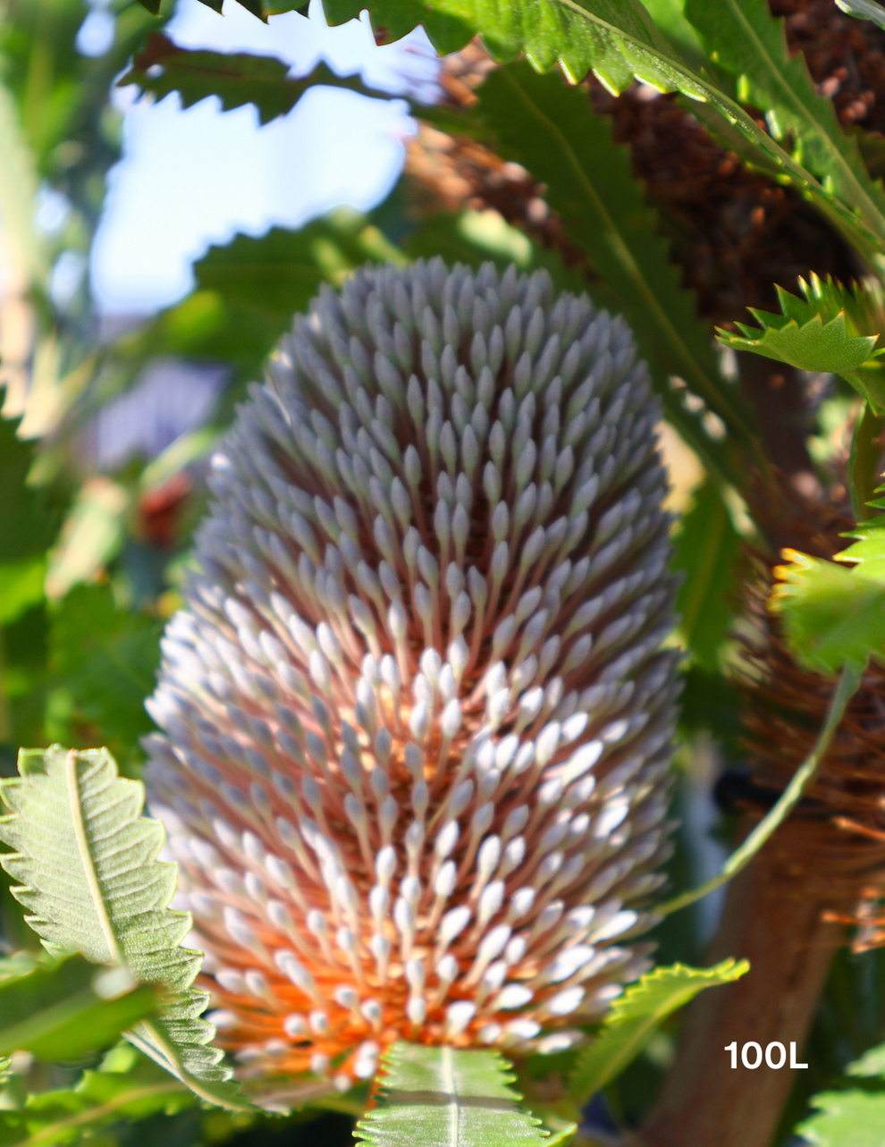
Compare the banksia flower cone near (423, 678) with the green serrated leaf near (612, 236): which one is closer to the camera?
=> The banksia flower cone.
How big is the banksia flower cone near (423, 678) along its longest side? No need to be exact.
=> 13 centimetres.
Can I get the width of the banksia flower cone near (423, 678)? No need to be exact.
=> 8 centimetres.
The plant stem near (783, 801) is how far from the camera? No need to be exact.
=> 23 centimetres.
